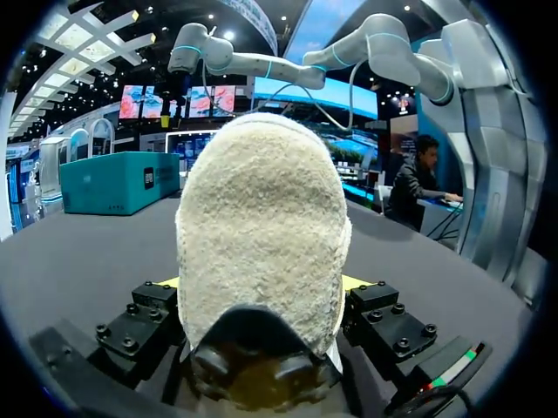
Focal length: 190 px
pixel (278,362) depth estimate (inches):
1.6
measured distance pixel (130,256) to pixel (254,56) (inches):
27.8
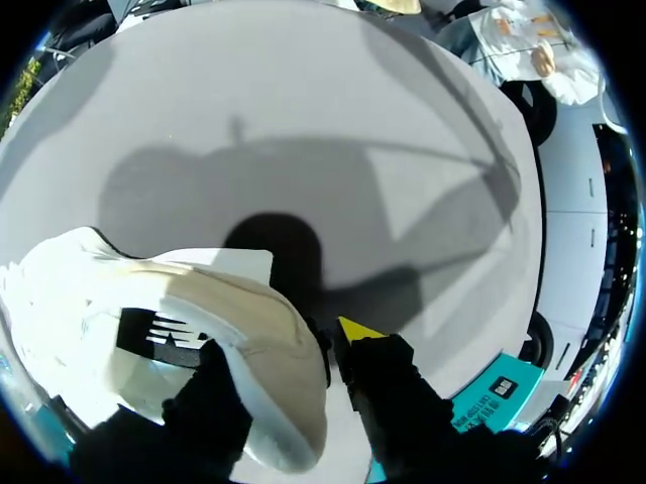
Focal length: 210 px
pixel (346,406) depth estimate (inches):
6.9
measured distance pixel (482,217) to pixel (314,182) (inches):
9.2
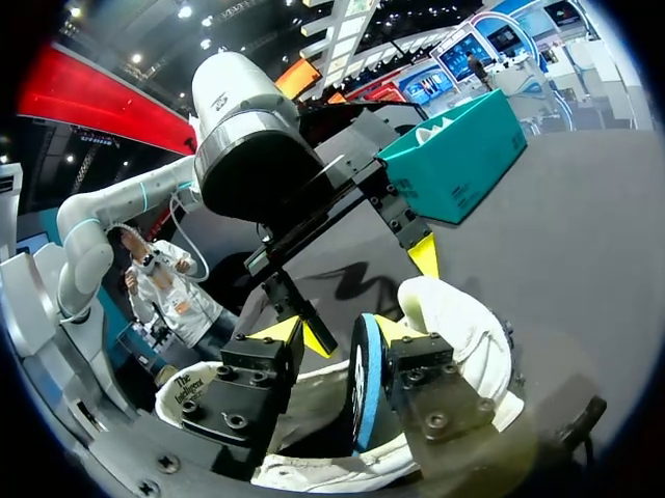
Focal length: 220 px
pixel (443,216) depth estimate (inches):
13.6
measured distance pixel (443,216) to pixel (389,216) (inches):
9.9
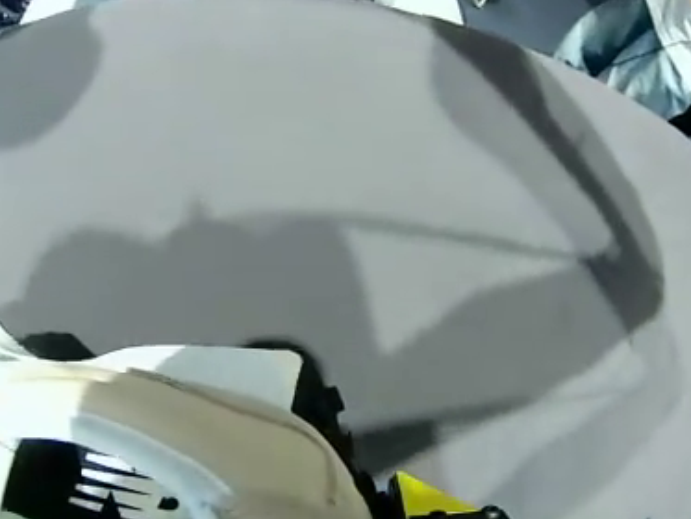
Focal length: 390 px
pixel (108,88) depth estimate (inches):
9.6
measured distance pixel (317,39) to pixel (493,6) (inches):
68.5
